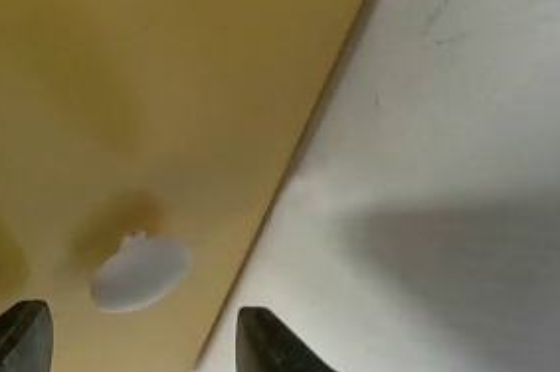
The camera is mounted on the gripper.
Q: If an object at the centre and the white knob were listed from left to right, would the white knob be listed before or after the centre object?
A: before
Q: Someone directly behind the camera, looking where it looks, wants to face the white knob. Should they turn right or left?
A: left
